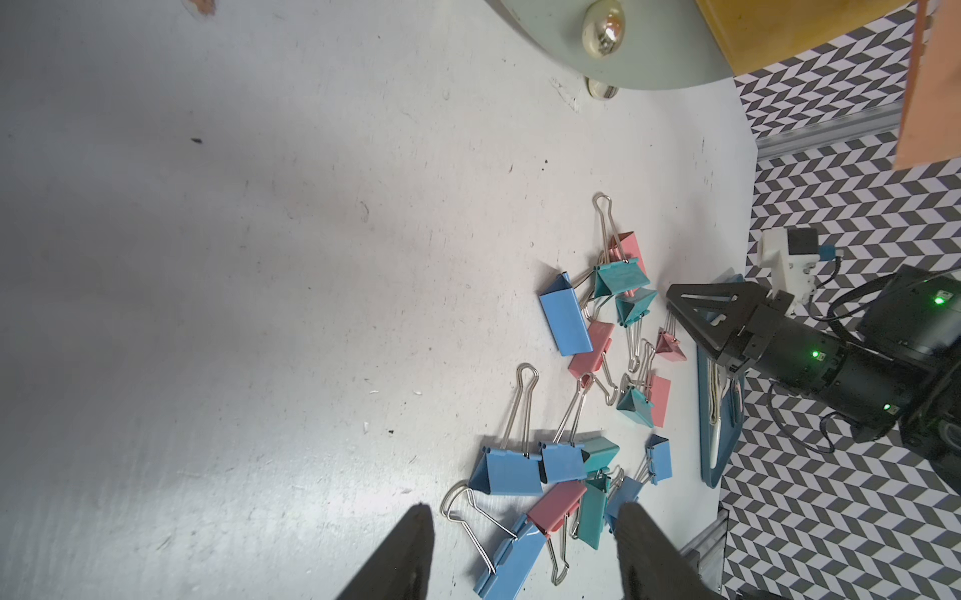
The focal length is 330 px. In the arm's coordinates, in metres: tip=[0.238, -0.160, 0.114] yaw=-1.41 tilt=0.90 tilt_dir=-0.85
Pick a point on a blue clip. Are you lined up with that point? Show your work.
Blue clip: pixel (558, 298)
Going straight down, the gripper lands at: (363, 428)
Error right in the image ≈ 0.130 m
Error up in the image ≈ 0.059 m
Image right, in the arm's axes = (cos(yaw), sin(yaw)) = (cos(-1.41), sin(-1.41)) = (0.160, -0.987)
Image up, in the arm's axes = (-sin(yaw), cos(yaw)) = (0.987, 0.160)
Move = error right · image right + error up · image up = 0.130 · (0.160, -0.987) + 0.059 · (0.987, 0.160) = (0.079, -0.119) m
New position = tip + move = (0.238, -0.160) + (0.079, -0.119) = (0.317, -0.279) m
Length of the move = √(0.079² + (-0.119)²) = 0.143 m
Lined up (within 0.02 m)? 0.143 ≥ 0.02, so no
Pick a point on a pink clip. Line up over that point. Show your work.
Pink clip: pixel (558, 503)
Going straight down, the gripper lands at: (363, 428)
Error right in the image ≈ 0.144 m
Error up in the image ≈ -0.088 m
Image right, in the arm's axes = (cos(yaw), sin(yaw)) = (cos(-1.41), sin(-1.41)) = (0.160, -0.987)
Image up, in the arm's axes = (-sin(yaw), cos(yaw)) = (0.987, 0.160)
Move = error right · image right + error up · image up = 0.144 · (0.160, -0.987) + (-0.088) · (0.987, 0.160) = (-0.064, -0.156) m
New position = tip + move = (0.238, -0.160) + (-0.064, -0.156) = (0.174, -0.316) m
Length of the move = √((-0.064)² + (-0.156)²) = 0.169 m
Lined up before moving (within 0.02 m)? 0.169 ≥ 0.02, so no
